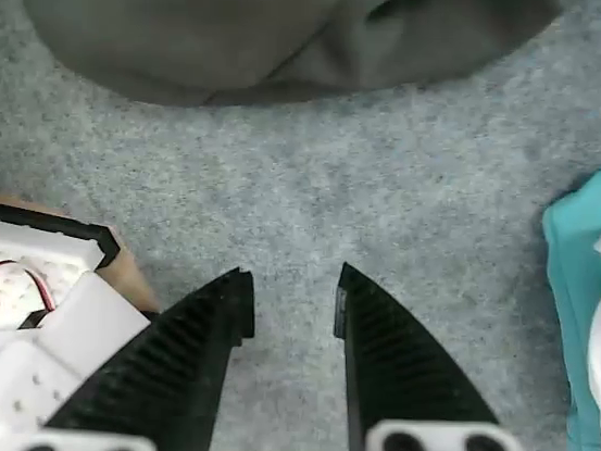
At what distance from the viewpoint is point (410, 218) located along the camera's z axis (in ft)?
0.684

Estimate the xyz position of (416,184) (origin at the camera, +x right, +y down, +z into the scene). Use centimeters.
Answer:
(4.7, -1.7, 20.0)

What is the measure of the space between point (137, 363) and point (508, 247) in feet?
0.552

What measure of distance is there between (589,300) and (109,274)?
20.8 centimetres

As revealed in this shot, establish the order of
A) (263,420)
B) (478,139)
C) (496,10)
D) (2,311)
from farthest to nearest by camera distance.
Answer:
1. (263,420)
2. (2,311)
3. (478,139)
4. (496,10)

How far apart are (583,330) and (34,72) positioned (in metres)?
0.238

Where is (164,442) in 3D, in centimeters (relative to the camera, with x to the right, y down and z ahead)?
(-2.2, 3.5, 7.9)

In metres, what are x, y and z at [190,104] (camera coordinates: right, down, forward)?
(-0.042, -0.046, 0.186)

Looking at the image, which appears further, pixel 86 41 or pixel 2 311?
pixel 2 311

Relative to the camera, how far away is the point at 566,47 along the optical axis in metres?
0.171

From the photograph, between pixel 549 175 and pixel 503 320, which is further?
pixel 503 320

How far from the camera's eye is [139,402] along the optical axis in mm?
87

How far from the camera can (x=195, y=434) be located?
9.1 centimetres

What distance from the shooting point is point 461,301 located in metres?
0.231

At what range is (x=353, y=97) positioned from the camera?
0.183 meters

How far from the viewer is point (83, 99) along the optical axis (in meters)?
0.187

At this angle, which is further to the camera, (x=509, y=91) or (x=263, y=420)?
(x=263, y=420)

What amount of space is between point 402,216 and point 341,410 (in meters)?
0.125

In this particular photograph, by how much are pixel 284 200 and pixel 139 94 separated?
71 mm

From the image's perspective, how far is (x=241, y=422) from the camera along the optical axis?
283 millimetres

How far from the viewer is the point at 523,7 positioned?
0.158 metres

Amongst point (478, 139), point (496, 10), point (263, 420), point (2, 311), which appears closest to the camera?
point (496, 10)

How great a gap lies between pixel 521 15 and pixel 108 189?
0.169m
